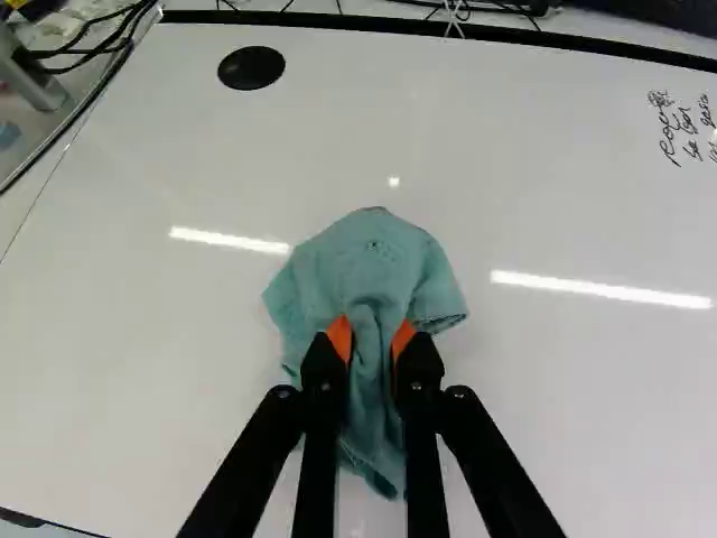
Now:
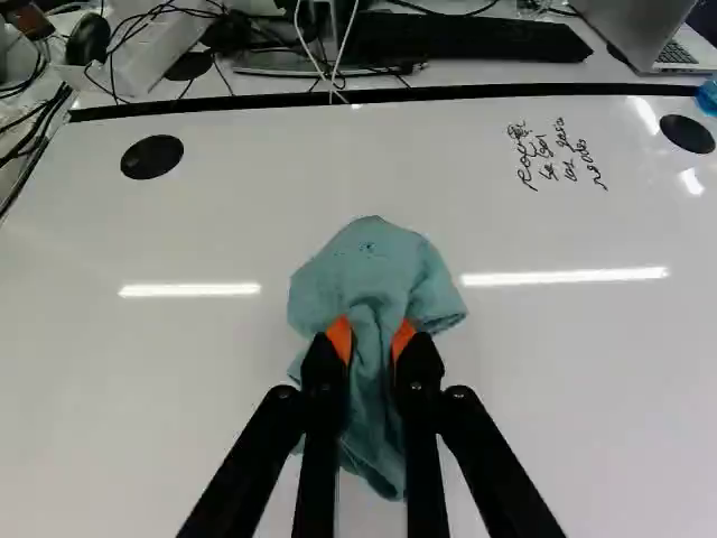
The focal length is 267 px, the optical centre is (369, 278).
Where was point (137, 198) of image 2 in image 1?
[236, 109]
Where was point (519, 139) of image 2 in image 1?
[660, 108]
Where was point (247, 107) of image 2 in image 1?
[355, 27]
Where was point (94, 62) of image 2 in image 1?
out of view
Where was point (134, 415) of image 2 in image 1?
[230, 329]
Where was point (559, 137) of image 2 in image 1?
[703, 114]
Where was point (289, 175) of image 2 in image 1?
[401, 106]
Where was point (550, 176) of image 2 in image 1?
[694, 154]
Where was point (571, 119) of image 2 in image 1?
[715, 99]
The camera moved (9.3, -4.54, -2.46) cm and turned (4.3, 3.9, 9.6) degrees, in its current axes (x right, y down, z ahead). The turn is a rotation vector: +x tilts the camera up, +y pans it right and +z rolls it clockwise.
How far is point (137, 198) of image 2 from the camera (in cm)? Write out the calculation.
Same point in image 1: (236, 109)
Lens distortion: small
Without the rotation = (236, 109) rotated by (-4.3, -3.9, -9.6) degrees = (194, 155)
Shift in x = 194 - 137 = 57 px
Pixels from centre = 194 - 369 = -175 px
Depth = (focal length * move right - pixels from centre * move ahead) / shift = (267 * 9.3 - (-175) * (-2.46)) / 57 = (2483.1 - 430.5) / 57 = 2052.6 / 57 = 36.0 cm
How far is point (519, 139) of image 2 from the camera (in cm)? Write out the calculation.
Same point in image 1: (660, 108)
Lens distortion: too large to triangulate
Estimated depth ≈ 39.8 cm
